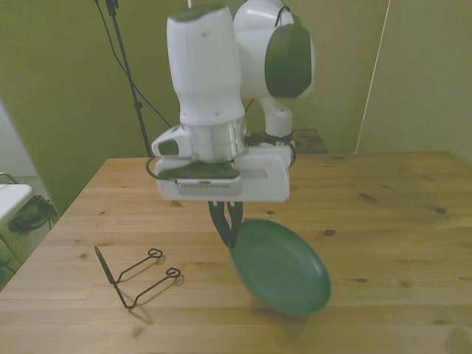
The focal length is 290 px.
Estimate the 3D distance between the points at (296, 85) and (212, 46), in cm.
13.0
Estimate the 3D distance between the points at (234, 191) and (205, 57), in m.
0.181
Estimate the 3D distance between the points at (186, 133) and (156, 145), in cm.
5.3
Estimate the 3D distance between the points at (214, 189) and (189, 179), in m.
0.038
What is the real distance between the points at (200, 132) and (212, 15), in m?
0.125
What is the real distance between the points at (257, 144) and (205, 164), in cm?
7.4
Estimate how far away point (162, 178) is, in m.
0.422
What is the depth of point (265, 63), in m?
0.368
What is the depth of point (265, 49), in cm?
36.4
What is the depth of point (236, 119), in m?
0.353
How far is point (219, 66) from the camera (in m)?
0.316
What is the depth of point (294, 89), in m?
0.385
